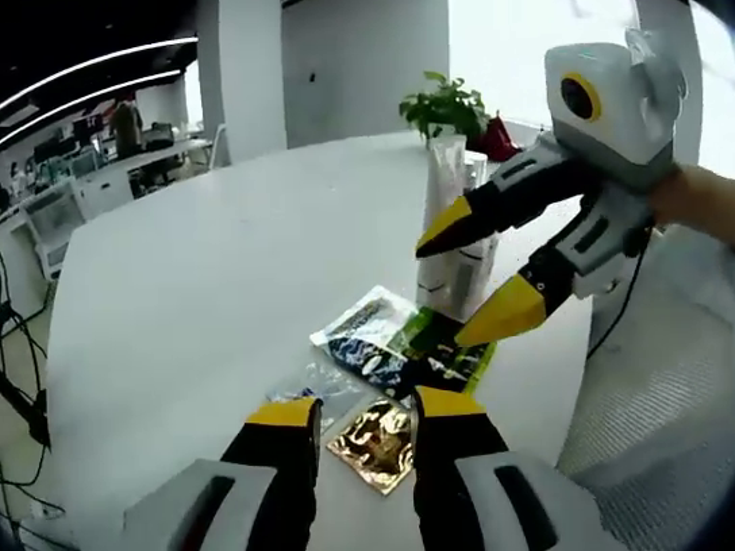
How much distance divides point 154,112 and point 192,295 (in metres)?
5.958

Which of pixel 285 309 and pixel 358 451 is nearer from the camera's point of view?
pixel 358 451

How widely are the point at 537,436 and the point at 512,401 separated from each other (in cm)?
4.3

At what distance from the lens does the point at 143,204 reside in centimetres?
68.0

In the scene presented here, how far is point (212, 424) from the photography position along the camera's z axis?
19.6 centimetres

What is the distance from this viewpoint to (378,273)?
383 mm

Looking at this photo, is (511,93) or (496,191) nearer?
(496,191)

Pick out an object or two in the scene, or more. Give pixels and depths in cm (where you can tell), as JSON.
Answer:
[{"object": "potted plant", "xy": [446, 106], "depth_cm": 91.6}, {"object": "white skincare tube", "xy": [460, 280], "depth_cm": 28.4}, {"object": "white table", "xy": [211, 274], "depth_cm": 37.7}, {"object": "white mesh chair", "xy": [684, 382]}]

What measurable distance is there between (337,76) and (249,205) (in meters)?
2.873

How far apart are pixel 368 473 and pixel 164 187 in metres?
3.418

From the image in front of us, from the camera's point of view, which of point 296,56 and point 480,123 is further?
point 296,56

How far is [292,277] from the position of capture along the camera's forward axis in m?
0.376

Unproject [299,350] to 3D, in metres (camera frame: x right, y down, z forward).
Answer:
(-0.067, 0.075, 0.274)

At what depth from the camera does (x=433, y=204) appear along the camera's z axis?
24.8cm

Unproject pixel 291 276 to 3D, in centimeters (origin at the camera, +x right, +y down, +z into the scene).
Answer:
(-10.3, 0.1, 37.8)

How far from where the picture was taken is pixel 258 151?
102.83 inches

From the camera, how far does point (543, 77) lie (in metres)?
1.562

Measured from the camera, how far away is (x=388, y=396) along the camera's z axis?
23.2cm
